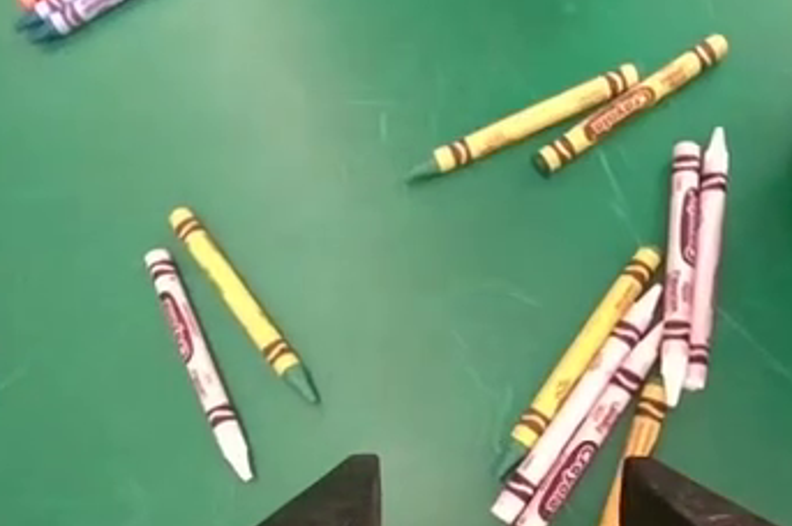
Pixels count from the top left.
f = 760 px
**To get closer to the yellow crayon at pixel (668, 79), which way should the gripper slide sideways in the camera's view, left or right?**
right

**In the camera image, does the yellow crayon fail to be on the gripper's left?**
yes

